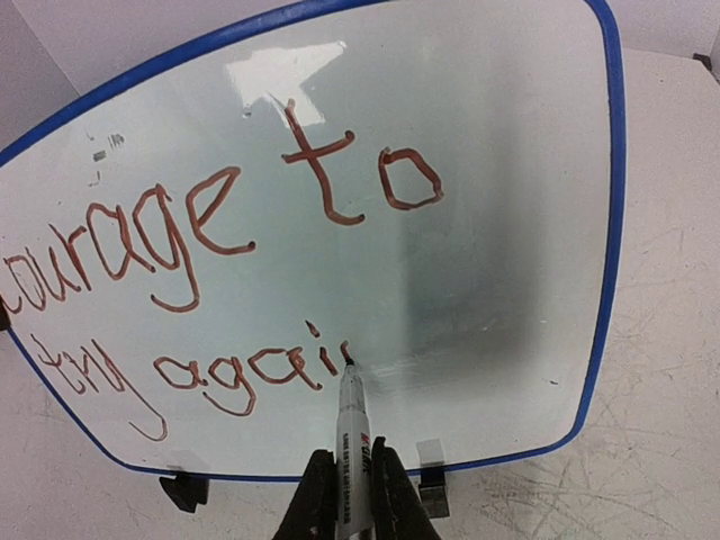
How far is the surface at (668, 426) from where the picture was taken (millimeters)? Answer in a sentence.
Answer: In this image, the depth of the surface at (668, 426) is roughly 174 millimeters.
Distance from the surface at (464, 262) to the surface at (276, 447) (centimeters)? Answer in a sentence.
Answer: The straight-line distance between the surface at (276, 447) and the surface at (464, 262) is 13.1 centimeters.
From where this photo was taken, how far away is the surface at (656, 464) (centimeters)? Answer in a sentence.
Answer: From the viewpoint of this photo, the surface at (656, 464) is 16.6 centimeters away.
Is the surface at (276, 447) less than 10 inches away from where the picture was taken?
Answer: yes
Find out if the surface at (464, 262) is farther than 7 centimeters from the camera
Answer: yes
